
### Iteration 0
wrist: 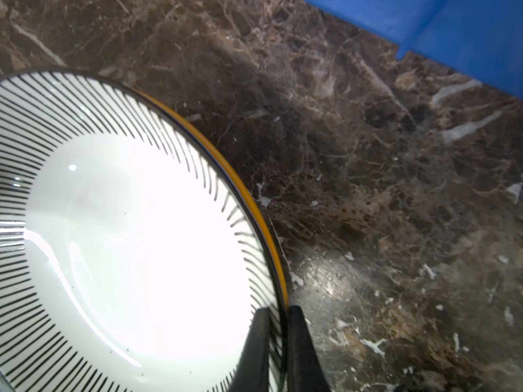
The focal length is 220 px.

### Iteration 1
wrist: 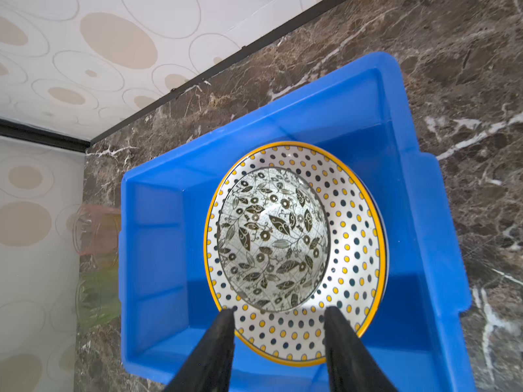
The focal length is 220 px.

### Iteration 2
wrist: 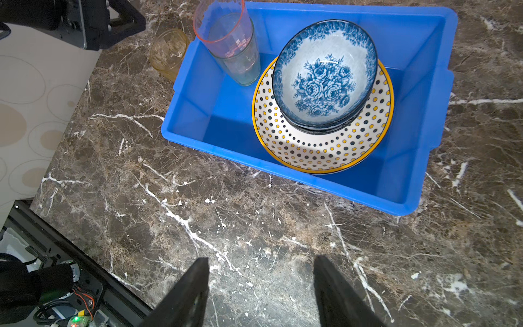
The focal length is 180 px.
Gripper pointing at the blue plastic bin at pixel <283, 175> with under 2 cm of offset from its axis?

No

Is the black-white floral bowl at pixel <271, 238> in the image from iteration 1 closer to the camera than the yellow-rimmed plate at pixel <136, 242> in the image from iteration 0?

No

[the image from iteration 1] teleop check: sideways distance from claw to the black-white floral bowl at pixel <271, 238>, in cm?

left by 0.7

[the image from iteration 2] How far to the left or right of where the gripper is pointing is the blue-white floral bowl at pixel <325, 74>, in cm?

right by 9.3

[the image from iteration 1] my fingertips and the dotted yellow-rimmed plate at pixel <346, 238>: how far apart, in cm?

13.7

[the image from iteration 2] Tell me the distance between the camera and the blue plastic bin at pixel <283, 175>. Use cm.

23.6

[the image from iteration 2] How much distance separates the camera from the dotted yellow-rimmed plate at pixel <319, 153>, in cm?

28.8

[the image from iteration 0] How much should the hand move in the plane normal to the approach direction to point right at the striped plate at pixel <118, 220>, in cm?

left by 9.5; up by 1.5

